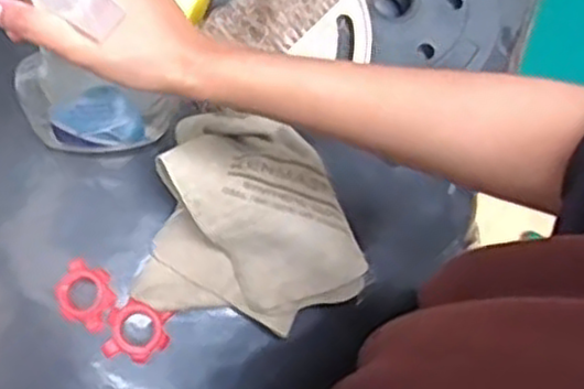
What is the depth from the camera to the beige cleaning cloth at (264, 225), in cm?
53.4
